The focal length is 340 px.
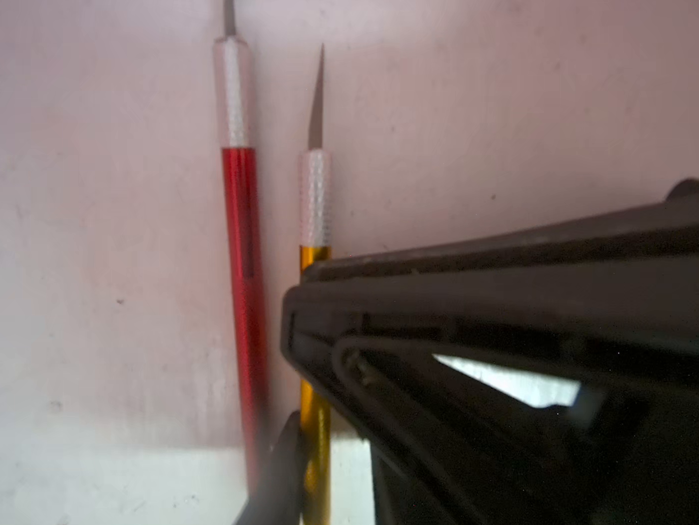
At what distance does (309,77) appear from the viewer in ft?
0.239

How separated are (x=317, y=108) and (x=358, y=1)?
0.074 feet

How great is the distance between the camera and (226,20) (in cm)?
6.7

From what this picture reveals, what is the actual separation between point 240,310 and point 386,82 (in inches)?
2.40

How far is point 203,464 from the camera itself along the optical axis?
0.096m

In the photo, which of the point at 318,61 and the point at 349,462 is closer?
the point at 318,61

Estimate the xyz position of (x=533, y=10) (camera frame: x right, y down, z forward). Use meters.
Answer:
(0.041, -0.053, 0.074)

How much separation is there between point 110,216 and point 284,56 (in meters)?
0.053

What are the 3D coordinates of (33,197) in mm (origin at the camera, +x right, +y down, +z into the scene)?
(-72, -14, 73)

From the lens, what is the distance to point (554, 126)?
0.266 feet

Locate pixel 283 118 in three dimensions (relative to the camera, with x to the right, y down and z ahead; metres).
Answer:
(-0.015, -0.031, 0.075)

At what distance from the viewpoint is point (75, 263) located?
7.8cm

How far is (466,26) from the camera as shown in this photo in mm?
73

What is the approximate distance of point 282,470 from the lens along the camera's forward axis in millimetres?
74

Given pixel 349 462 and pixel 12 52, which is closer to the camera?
pixel 12 52

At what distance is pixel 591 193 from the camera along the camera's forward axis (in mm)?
87

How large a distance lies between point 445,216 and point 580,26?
50 mm

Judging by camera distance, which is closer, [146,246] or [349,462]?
[146,246]

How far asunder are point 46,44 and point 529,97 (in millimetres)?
107

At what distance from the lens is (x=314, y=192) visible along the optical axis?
7.6cm
